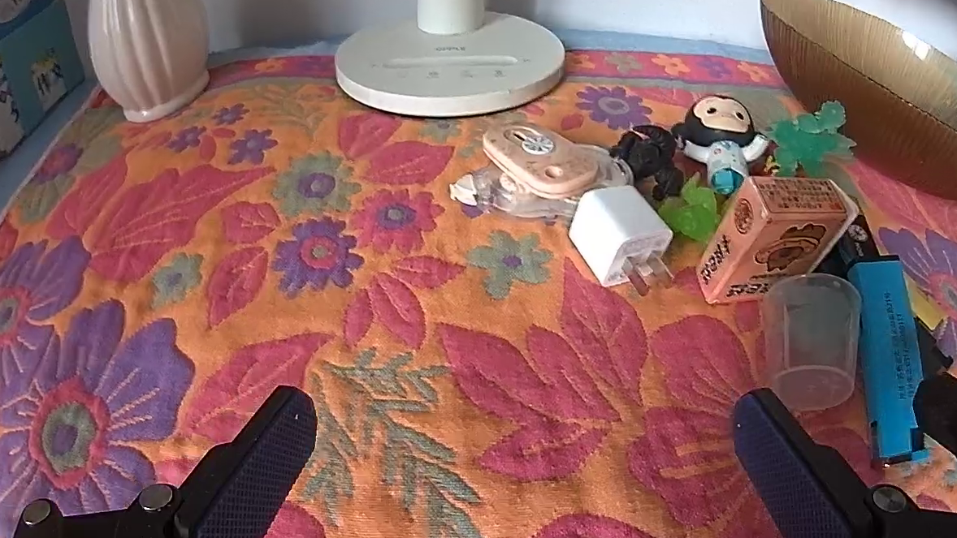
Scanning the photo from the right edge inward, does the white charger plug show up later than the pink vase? No
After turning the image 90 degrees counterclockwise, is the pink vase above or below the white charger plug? Below
